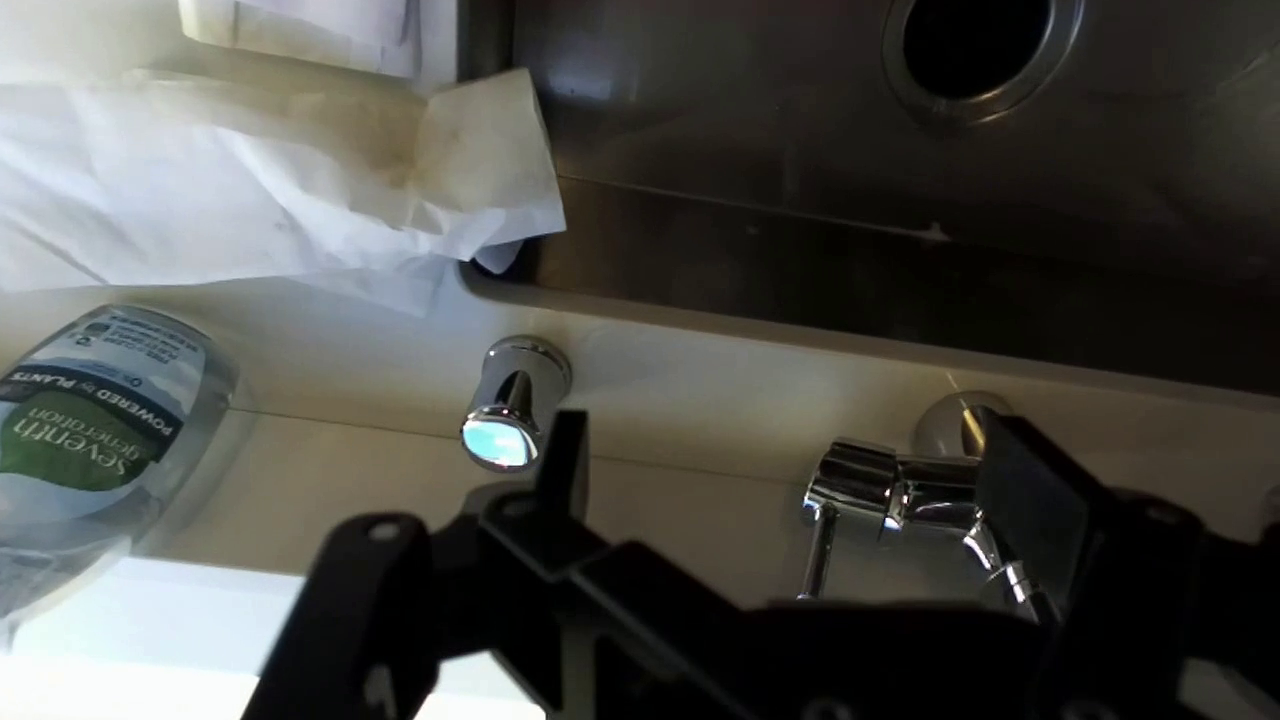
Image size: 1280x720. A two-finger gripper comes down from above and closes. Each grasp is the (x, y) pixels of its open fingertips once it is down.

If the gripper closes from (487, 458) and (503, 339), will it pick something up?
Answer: Yes

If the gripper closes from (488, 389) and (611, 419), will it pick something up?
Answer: No

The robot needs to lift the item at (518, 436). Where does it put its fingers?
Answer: [[451, 386], [566, 411]]

